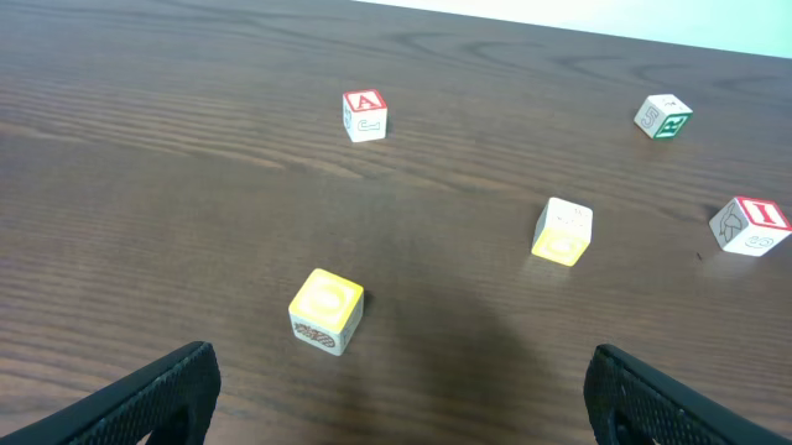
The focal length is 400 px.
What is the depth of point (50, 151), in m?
0.303
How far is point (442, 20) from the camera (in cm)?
52.6
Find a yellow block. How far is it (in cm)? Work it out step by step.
Location: (326, 300)
Edges: (302, 287), (350, 311)
Size in pixels = sqrt((350 - 302)^2 + (311 - 287)^2) = 54 px
Physical size ≈ 2.9 cm
Depth = focal length * physical size / size in pixels = 400 * 2.9 / 54 = 21.5 cm
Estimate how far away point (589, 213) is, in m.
0.268
